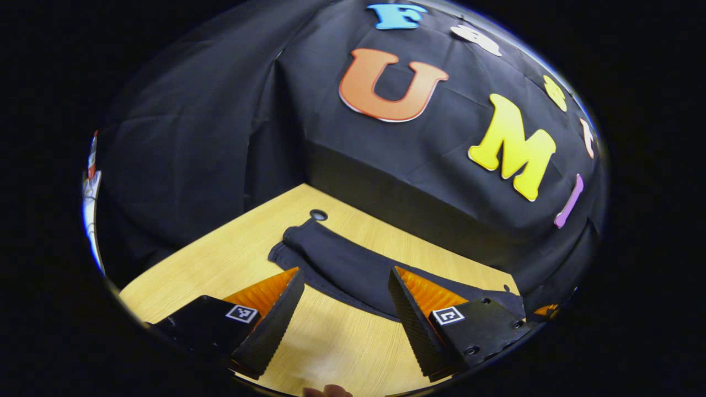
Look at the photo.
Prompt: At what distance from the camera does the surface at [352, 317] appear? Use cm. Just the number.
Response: 22.8

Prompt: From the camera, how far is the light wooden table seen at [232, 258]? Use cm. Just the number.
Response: 25.1

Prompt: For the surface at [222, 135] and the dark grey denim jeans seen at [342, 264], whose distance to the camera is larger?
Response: surface at [222, 135]

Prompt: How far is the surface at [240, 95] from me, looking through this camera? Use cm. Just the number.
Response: 39.3

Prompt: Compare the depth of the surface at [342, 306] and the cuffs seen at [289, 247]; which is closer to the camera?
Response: surface at [342, 306]

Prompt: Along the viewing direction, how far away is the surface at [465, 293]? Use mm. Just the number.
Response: 365

